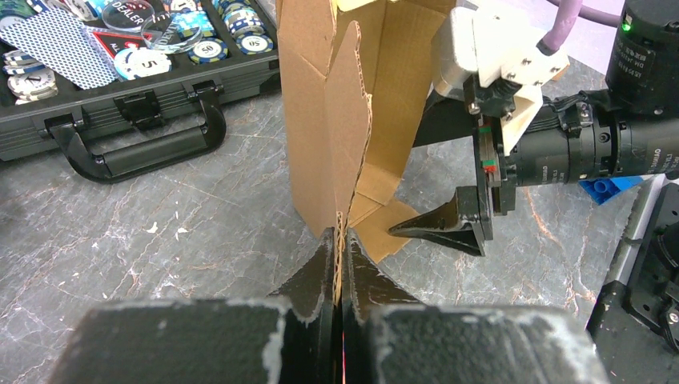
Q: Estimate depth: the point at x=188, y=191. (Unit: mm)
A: 330 mm
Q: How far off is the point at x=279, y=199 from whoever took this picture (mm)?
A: 339 mm
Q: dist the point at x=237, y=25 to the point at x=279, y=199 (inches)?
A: 7.9 in
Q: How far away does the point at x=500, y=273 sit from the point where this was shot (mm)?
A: 329 mm
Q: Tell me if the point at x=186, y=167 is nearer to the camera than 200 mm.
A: no
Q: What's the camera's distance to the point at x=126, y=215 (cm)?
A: 31.0 cm
